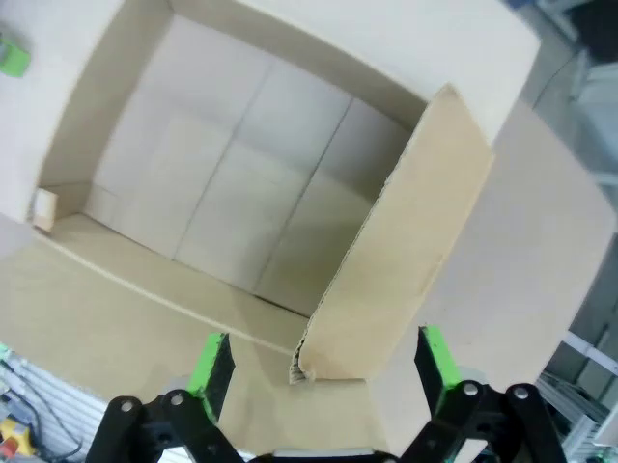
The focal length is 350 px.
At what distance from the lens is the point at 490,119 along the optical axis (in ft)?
0.898

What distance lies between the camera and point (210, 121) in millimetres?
338

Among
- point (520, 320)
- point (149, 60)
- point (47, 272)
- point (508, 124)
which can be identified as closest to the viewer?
point (47, 272)

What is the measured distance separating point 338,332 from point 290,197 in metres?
0.168

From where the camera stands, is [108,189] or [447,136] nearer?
[447,136]

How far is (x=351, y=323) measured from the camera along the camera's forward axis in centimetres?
25.7

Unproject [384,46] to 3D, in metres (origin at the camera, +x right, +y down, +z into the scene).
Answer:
(0.060, -0.155, 0.249)

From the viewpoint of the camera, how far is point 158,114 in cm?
32.8

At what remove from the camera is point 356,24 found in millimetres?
241

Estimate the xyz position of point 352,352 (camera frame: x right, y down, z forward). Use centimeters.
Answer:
(3.5, 9.3, 27.5)

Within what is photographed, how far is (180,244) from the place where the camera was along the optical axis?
362mm

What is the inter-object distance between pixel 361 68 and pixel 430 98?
64 mm

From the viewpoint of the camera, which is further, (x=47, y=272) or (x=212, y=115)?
(x=212, y=115)

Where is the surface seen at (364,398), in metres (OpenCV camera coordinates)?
(0.049, 0.145, 0.290)

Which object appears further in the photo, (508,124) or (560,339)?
(560,339)

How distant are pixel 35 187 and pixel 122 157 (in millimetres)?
115

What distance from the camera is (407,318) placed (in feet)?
1.000

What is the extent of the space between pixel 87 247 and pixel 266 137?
21.1 centimetres

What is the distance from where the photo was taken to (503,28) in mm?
236

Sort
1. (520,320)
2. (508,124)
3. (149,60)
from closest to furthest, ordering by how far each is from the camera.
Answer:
(149,60), (508,124), (520,320)

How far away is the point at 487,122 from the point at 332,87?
164 mm

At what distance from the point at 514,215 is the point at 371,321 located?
0.948 feet

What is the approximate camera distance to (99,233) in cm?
32.1
